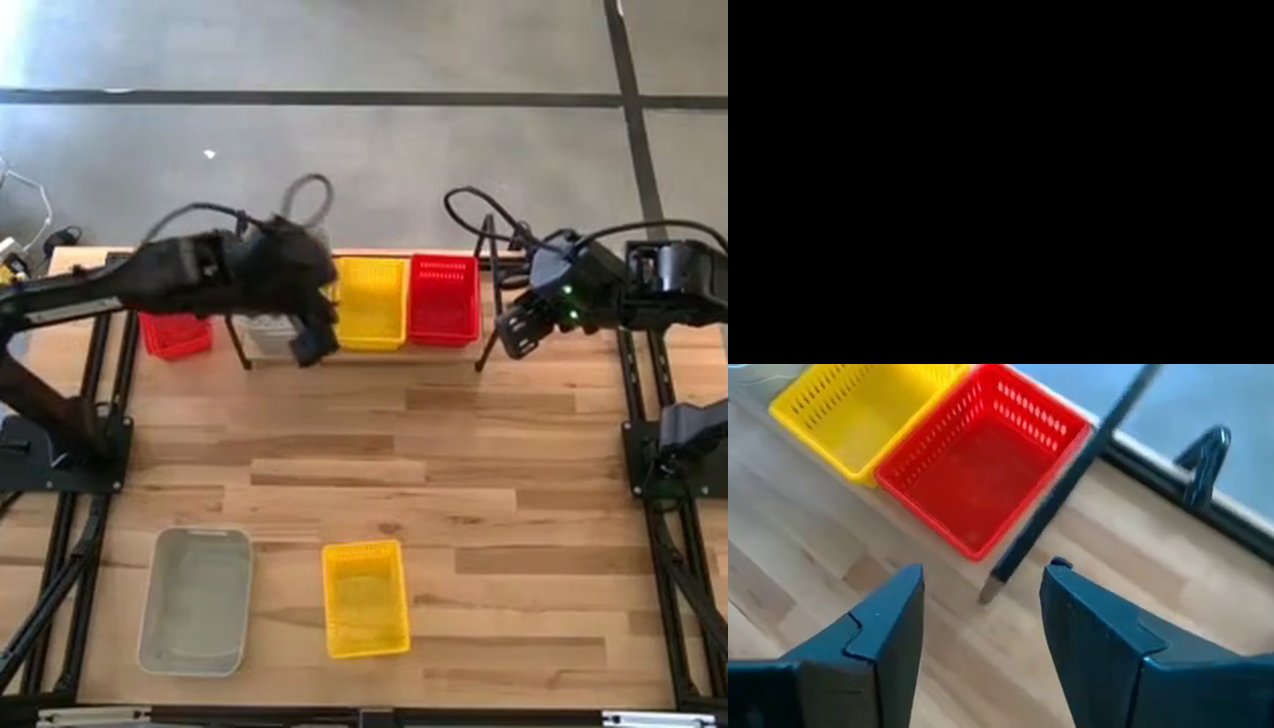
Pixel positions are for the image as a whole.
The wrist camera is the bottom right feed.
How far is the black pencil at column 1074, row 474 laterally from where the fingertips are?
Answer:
0.070 metres right, approximately.
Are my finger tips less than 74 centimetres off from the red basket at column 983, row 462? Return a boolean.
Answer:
true
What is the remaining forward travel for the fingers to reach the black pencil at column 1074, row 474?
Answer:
About 0.148 metres along the axis.
